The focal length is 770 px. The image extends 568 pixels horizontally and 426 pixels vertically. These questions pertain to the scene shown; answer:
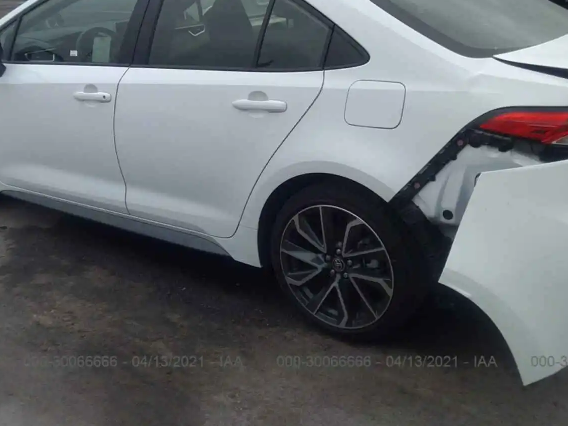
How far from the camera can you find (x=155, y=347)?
11.7 ft

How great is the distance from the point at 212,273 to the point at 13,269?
3.71 ft

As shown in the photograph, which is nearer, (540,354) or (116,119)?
(540,354)

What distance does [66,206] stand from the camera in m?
4.37

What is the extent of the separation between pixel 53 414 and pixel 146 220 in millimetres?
1179

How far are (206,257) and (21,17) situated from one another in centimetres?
176

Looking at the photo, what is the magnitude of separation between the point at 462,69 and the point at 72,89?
2106 mm

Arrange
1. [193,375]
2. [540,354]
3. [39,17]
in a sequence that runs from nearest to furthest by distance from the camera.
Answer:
[540,354] < [193,375] < [39,17]

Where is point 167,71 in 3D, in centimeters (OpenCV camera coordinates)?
(-57, -69, 369)

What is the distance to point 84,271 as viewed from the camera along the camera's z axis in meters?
4.29

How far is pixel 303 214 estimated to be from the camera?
339 cm

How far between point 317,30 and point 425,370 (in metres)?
1.54

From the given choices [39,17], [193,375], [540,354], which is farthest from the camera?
[39,17]

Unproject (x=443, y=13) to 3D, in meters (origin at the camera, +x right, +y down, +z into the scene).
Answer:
(0.69, -0.86, 3.29)

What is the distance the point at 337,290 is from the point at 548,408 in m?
0.98

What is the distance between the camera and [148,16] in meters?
3.83

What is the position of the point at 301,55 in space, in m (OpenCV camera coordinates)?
(0.07, -0.69, 3.33)

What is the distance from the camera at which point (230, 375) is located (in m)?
3.34

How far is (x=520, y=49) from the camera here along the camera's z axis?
10.2 ft

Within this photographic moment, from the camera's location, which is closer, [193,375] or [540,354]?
[540,354]

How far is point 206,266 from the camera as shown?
431cm

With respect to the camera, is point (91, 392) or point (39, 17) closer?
point (91, 392)

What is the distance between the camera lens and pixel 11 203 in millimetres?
5325
